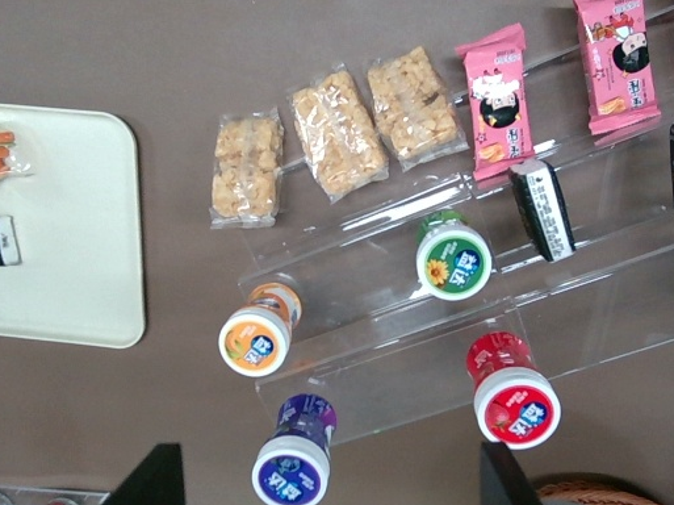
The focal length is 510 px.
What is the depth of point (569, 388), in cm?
58.1
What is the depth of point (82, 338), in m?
0.601
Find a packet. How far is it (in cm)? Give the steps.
Pixel: (612, 15)
Edge pixels: (582, 53), (646, 44)
Size in pixels = sqrt((646 - 582)**2 + (53 - 44)**2) = 65 px
True size ~ 5.1 cm
Distance from the camera = focal length * true size / size in pixels = 510 * 5.1 / 65 = 40.0 cm
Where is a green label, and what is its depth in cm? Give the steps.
Pixel: (455, 266)
Edge pixels: (438, 288), (472, 242)
Size in pixels = sqrt((472 - 438)**2 + (288 - 242)**2) = 57 px
True size ~ 4.3 cm
Distance from the camera = focal length * true size / size in pixels = 510 * 4.3 / 57 = 38.5 cm
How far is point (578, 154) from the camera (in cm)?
49.7
